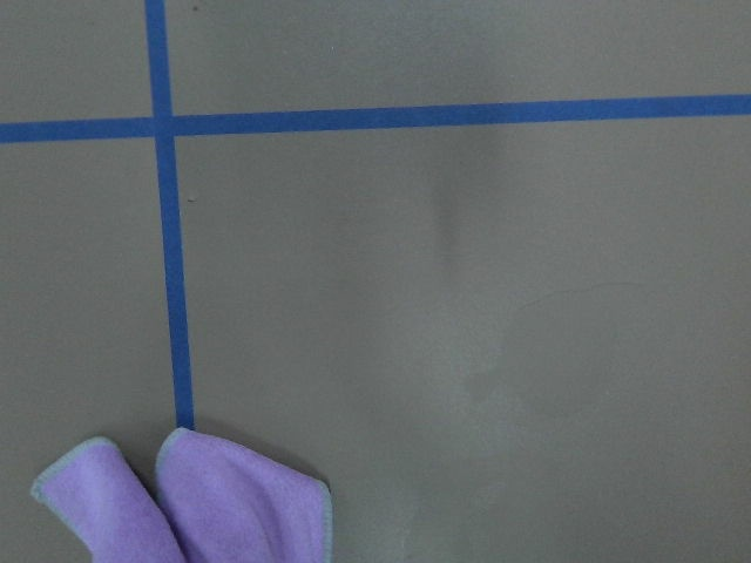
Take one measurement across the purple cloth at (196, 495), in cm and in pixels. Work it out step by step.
Physical span ≈ 17.0 cm
Edges: (34, 495), (329, 495)
Span in the image = 329 − 34 = 295 px
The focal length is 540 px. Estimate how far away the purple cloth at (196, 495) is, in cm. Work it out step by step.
Depth = focal length × physical span / span in the image = 540 × 17.0 / 295 = 31.1 cm
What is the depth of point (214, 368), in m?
0.300
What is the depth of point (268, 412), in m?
0.303
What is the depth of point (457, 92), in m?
0.275
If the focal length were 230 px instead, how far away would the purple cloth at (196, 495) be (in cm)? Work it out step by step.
Depth = focal length × physical span / span in the image = 230 × 17.0 / 295 = 13.3 cm
